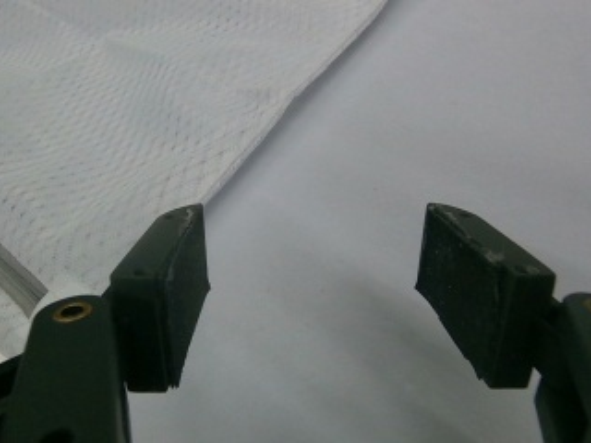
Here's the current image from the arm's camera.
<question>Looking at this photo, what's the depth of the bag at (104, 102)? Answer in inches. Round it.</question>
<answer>8</answer>
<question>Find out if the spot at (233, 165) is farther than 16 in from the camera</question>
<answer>no</answer>
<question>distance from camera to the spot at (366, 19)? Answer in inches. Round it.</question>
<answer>8</answer>
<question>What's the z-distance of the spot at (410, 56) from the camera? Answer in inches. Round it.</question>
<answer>8</answer>
